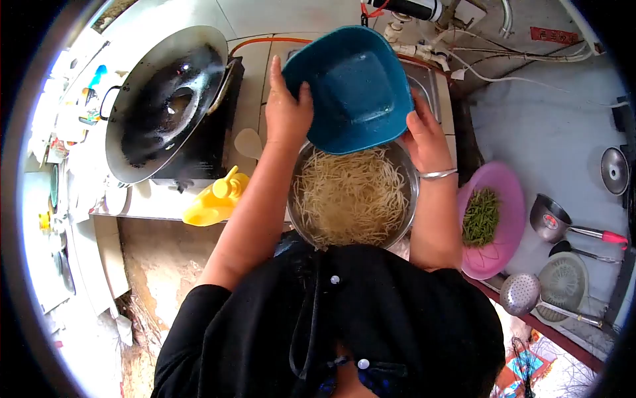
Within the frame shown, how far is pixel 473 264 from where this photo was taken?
0.50 meters

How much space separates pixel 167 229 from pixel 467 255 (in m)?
1.88

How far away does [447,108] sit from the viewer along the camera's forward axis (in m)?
0.54

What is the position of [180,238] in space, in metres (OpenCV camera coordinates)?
(-1.280, 0.270, 1.334)

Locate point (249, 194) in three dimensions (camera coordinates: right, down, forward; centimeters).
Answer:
(-11.5, -1.6, 26.2)

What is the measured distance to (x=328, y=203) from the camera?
47.1cm

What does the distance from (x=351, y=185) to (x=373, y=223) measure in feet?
0.35

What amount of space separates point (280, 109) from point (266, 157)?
72 millimetres

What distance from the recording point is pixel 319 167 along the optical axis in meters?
0.46

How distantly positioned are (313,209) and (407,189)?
0.23m

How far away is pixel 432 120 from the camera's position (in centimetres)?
25.1

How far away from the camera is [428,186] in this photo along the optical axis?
304 mm

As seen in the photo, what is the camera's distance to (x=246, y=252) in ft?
0.77

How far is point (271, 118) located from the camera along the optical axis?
10.82 inches

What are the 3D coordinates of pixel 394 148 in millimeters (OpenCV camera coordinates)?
(149, -140, 475)

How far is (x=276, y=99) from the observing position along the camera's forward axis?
25.8 centimetres
